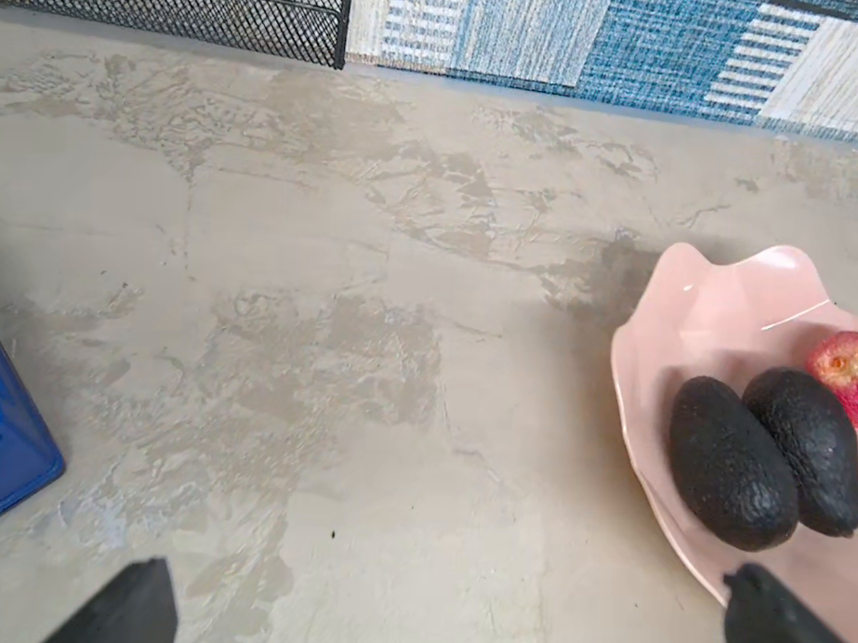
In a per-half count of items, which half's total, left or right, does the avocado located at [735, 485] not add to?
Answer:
left
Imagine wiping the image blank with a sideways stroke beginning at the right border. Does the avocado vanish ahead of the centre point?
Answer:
yes
